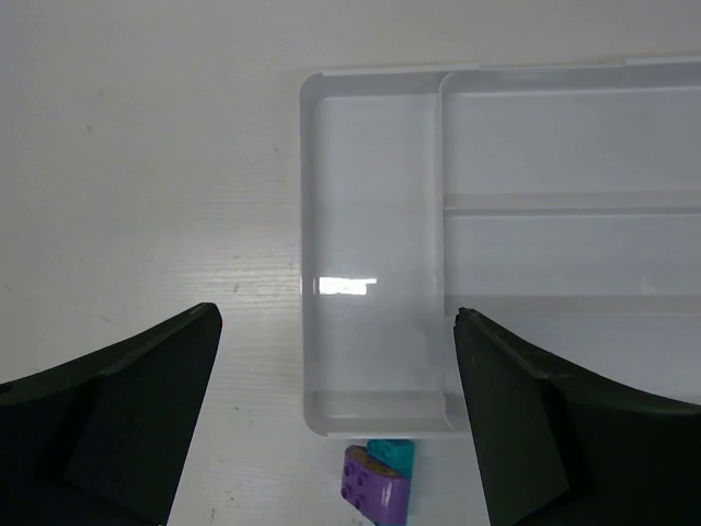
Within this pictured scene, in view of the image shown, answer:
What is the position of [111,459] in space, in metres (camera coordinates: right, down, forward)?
(-0.048, 0.038, 0.085)

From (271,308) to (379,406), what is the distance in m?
0.117

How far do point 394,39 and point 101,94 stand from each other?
0.851 feet

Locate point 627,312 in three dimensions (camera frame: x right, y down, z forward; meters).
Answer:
(0.214, 0.035, 0.329)

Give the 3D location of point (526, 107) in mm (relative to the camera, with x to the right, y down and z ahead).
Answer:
(141, -128, 344)

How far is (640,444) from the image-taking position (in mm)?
54

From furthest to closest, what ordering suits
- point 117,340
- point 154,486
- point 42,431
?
point 117,340 → point 154,486 → point 42,431

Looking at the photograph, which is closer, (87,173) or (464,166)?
(464,166)

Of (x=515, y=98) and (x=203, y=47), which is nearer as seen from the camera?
(x=515, y=98)

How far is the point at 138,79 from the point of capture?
372mm

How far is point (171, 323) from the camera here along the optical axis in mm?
121

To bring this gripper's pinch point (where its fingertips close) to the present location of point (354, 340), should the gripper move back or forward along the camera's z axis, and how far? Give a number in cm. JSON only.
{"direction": "forward", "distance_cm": 19.8}

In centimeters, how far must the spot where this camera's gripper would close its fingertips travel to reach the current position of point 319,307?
20.2

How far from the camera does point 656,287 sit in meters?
0.328

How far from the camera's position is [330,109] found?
35.7cm

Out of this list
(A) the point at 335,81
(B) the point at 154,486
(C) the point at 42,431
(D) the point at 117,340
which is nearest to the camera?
(C) the point at 42,431

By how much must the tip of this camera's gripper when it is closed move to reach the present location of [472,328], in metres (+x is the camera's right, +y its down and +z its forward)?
(0.042, 0.002, -0.022)

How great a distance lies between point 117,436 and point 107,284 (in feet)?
1.058

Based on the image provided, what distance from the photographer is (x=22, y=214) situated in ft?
1.228

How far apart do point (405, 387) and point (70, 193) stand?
0.331m

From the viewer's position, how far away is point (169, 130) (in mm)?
368

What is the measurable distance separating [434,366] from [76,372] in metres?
0.287

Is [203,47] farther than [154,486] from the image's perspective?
Yes

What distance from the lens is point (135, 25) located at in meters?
0.375

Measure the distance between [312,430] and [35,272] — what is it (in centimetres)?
28.0

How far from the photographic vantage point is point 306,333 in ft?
1.108

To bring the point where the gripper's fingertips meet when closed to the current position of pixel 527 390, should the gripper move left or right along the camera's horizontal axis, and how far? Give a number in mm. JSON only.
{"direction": "right", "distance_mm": 42}
